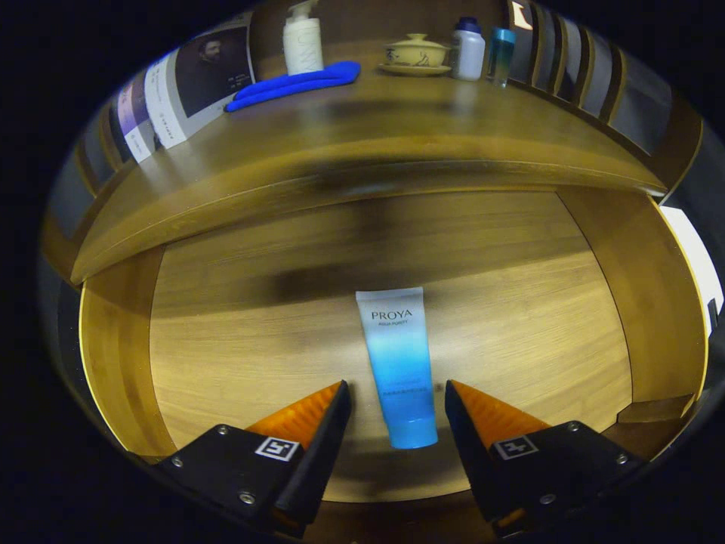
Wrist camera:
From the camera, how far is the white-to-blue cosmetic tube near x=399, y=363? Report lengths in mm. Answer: 144 mm
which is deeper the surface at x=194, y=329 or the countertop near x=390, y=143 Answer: the surface at x=194, y=329
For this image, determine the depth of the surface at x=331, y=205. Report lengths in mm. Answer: 235 mm
